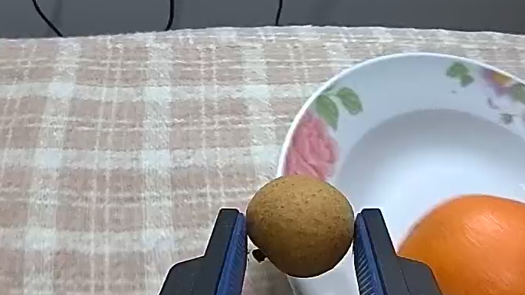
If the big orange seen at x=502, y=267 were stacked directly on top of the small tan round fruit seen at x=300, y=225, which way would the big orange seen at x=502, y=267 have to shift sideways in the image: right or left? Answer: Left.
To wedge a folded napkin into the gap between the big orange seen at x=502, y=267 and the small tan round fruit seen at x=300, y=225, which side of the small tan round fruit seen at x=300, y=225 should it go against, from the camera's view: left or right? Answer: Right.
